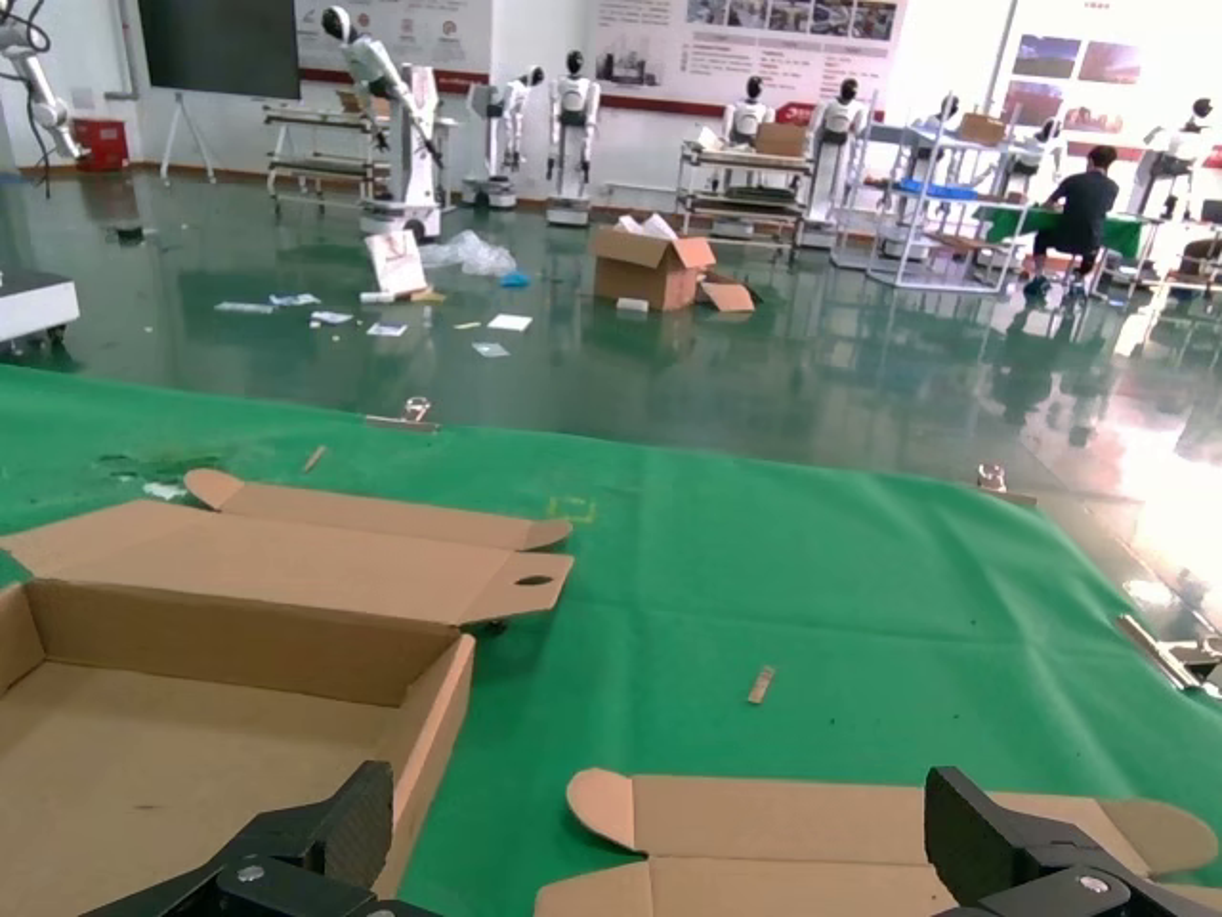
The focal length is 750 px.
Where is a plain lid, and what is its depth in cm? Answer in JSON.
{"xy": [222, 491], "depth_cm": 58.1}
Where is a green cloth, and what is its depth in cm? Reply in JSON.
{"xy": [930, 625], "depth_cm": 51.4}
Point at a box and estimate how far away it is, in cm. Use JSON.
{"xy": [205, 667], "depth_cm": 40.2}
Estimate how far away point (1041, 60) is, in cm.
510.4
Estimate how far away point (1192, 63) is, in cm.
489.2
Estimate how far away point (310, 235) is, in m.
4.981
